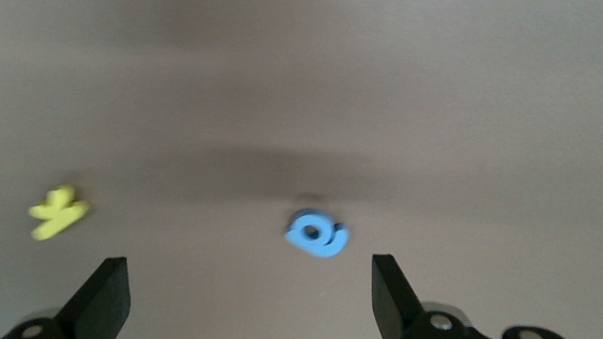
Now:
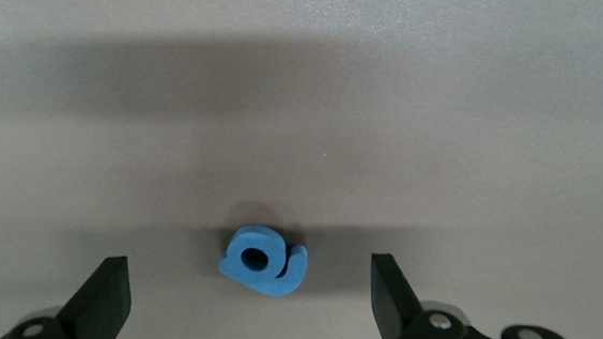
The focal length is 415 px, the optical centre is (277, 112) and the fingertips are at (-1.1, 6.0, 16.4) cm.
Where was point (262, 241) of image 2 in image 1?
[316, 221]
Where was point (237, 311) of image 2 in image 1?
[296, 263]
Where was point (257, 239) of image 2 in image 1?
[312, 219]
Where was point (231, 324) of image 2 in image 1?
[290, 273]
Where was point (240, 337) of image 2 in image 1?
[295, 282]
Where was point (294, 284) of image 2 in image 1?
[338, 248]
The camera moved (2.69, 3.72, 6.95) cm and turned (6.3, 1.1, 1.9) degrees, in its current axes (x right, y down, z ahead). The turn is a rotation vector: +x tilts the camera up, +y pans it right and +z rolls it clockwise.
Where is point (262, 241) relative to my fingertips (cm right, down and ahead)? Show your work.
Match in image 1: (316, 221)
Lens distortion: small
Without the rotation = (316, 221) rotated by (-6.3, -1.1, -1.9) degrees = (314, 270)
Shift in x = 314 - 262 = 52 px
Pixels from centre = 314 - 277 = 37 px
Depth = (focal length × move right - pixels from centre × move ahead) / shift = (415 × 2.69 - 37 × 6.95) / 52 = (1116.35 - 257.15) / 52 = 859.2 / 52 = 16.5 cm
Right of the camera = (x - centre x) × depth / focal length = (262 - 277) × 16.5 / 415 = -0.6 cm
Down from the camera = (y - centre y) × depth / focal length = (241 - 112) × 16.5 / 415 = 5.1 cm
Offset = (right, down, depth) - fingertips = (-0.6, 5.1, 16.5) - (-1.1, 6.0, 16.4) = (0.5, -0.9, 0.1) cm
Would closing now pinch that exact spot? yes
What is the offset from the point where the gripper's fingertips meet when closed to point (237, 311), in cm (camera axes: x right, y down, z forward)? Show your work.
Match in image 1: (296, 263)
Lens distortion: small
Without the rotation = (296, 263) rotated by (-6.3, -1.1, -1.9) degrees = (295, 316)
Shift in x = 295 - 237 = 58 px
Pixels from centre = 295 - 277 = 18 px
Depth = (focal length × move right - pixels from centre × move ahead) / shift = (415 × 2.69 - 18 × 6.95) / 58 = (1116.35 - 125.1) / 58 = 991.25 / 58 = 17.1 cm
Right of the camera = (x - centre x) × depth / focal length = (237 - 277) × 17.1 / 415 = -1.6 cm
Down from the camera = (y - centre y) × depth / focal length = (311 - 112) × 17.1 / 415 = 8.2 cm
Offset = (right, down, depth) - fingertips = (-1.6, 8.2, 17.1) - (-1.1, 6.0, 16.4) = (-0.5, 2.2, 0.7) cm
Would closing now pinch that exact spot? no
